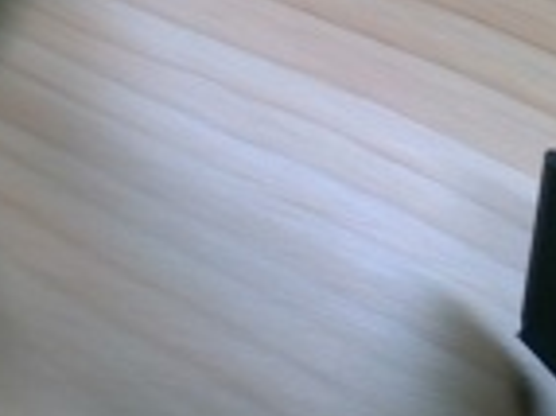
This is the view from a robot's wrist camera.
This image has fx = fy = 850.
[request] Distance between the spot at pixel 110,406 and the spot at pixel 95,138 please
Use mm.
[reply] ~43mm.
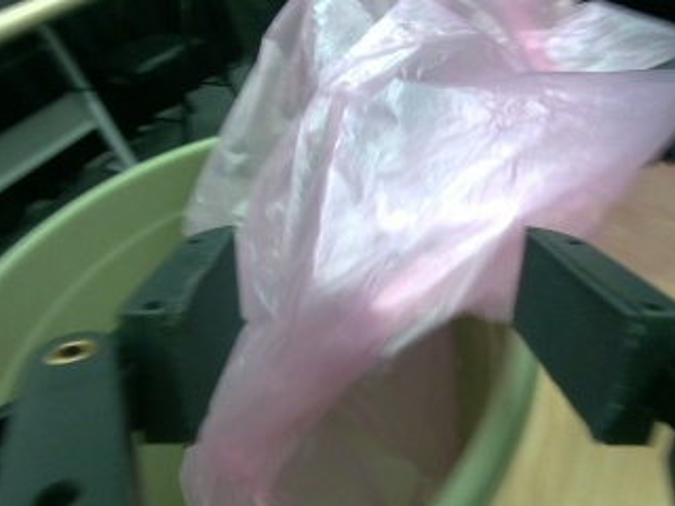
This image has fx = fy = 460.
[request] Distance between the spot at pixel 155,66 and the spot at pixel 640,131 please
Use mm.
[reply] ~1830mm.
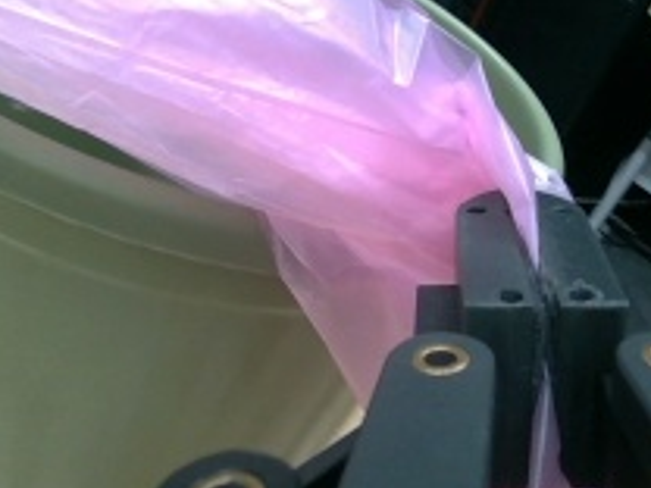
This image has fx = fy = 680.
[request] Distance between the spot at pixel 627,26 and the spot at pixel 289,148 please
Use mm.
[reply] ~1571mm.
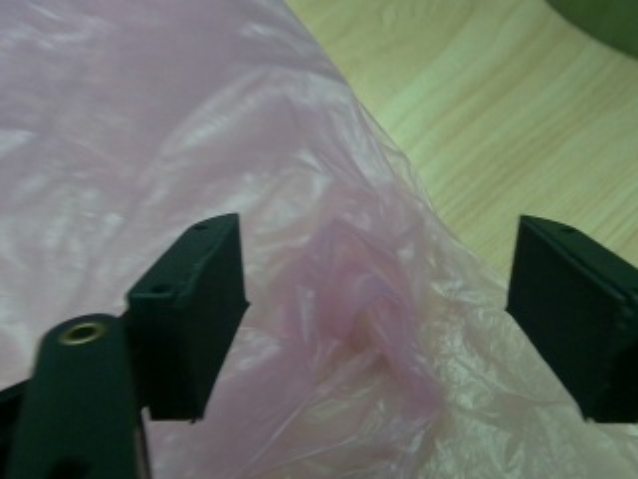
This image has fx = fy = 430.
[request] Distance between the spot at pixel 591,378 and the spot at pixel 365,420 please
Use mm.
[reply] ~63mm.
